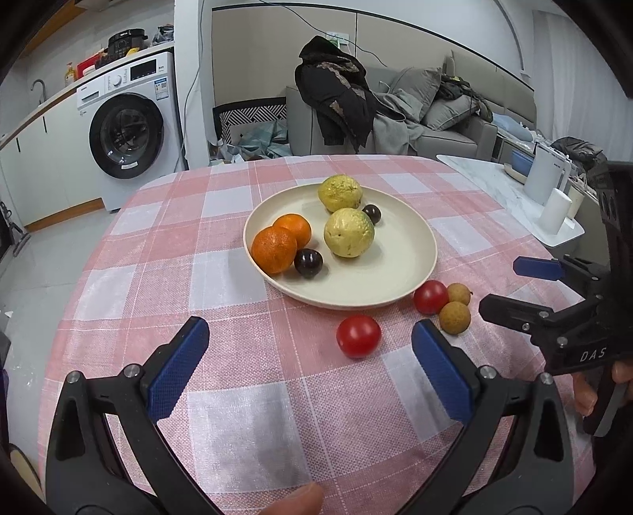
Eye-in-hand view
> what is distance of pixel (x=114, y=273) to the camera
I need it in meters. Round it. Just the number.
0.27
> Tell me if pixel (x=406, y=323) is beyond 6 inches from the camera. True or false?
True
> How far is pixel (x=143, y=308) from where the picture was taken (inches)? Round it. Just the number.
9
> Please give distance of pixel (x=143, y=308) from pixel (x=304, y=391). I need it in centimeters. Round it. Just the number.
21
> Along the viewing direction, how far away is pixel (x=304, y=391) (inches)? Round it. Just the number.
7
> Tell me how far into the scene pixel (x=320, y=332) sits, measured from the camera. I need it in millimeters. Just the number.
232
